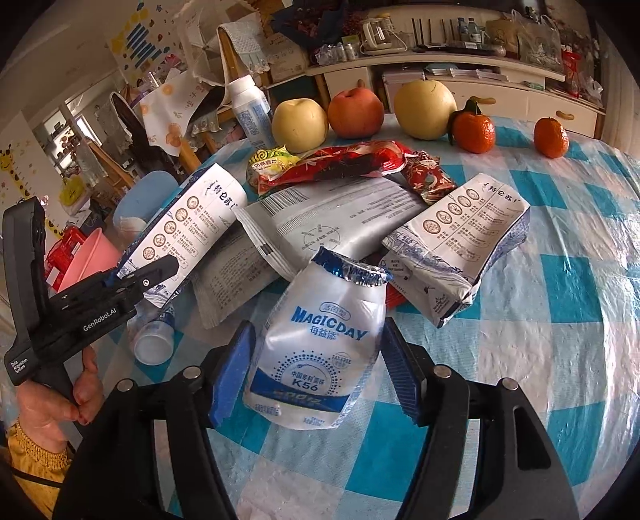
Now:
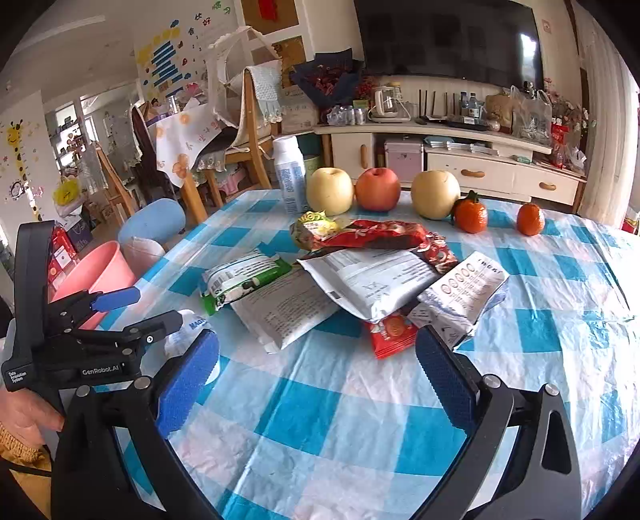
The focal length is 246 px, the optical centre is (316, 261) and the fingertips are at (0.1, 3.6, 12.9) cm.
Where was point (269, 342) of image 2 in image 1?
[211, 314]
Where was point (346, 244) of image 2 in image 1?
[294, 179]
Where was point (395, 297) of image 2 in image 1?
[349, 243]
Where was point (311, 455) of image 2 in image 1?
[251, 452]
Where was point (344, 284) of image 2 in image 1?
[277, 232]
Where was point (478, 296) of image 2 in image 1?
[484, 236]
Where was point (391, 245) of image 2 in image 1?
[349, 172]
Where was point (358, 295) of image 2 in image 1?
[292, 246]
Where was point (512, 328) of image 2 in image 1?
[536, 284]
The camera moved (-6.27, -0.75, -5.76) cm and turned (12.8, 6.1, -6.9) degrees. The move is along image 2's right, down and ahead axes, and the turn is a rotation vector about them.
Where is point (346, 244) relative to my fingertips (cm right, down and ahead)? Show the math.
In image 1: (294, 179)
Lens distortion: small
With the camera's turn undone = (294, 179) rotated by (-12.8, -6.1, 6.9) degrees = (275, 233)
Shift in x = 275 - 346 = -71 px
Pixels from centre = 275 - 316 = -41 px
Depth = (focal length * move right - pixels from centre * move ahead) / shift = (246 * (-6.27) - (-41) * (-5.76)) / (-71) = (-1542.42 - 236.16) / (-71) = -1778.58 / (-71) = 25.1 cm
Right of the camera = (x - centre x) * depth / focal length = (346 - 316) * 25.1 / 246 = 3.1 cm
Down from the camera = (y - centre y) * depth / focal length = (244 - 261) * 25.1 / 246 = -1.7 cm
From the fingertips = (right, down, depth) - fingertips = (3.1, -1.7, 25.1) - (0.1, 3.6, 12.9) = (3.0, -5.3, 12.2) cm
Is that point where the fingertips would close? no
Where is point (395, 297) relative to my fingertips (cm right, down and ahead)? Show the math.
In image 1: (349, 243)
Lens distortion: small
With the camera's turn undone = (349, 243) rotated by (-12.8, -6.1, 6.9) degrees = (321, 301)
Shift in x = 321 - 395 = -74 px
Pixels from centre = 321 - 316 = 5 px
Depth = (focal length * move right - pixels from centre * move ahead) / shift = (246 * (-6.27) - 5 * (-5.76)) / (-74) = (-1542.42 - (-28.8)) / (-74) = -1513.62 / (-74) = 20.5 cm
Right of the camera ≈ 6.9 cm
Down from the camera ≈ 3.1 cm
From the fingertips = (right, down, depth) - fingertips = (6.9, 3.1, 20.5) - (0.1, 3.6, 12.9) = (6.8, -0.5, 7.6) cm
Is that point where the fingertips would close? no
